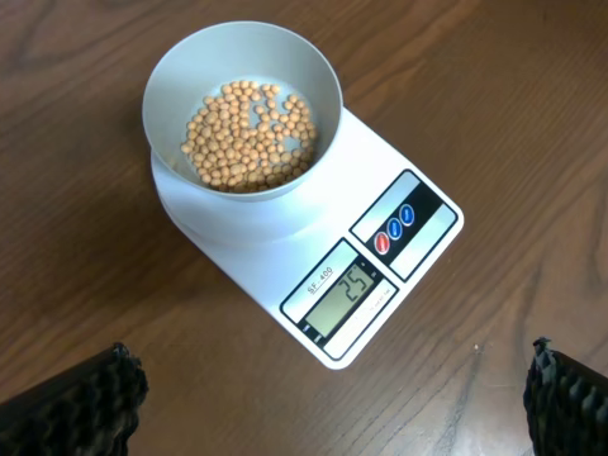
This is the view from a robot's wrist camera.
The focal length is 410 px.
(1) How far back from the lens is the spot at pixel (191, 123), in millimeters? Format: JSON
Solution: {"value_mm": 289}
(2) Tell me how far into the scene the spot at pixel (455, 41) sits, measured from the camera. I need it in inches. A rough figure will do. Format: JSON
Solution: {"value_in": 14}
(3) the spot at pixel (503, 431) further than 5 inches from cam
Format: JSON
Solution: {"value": true}
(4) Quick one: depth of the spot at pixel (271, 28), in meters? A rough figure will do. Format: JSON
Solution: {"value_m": 0.27}
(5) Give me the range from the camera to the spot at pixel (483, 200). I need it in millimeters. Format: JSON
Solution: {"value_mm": 323}
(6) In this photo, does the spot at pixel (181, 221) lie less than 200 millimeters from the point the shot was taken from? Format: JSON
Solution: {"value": false}
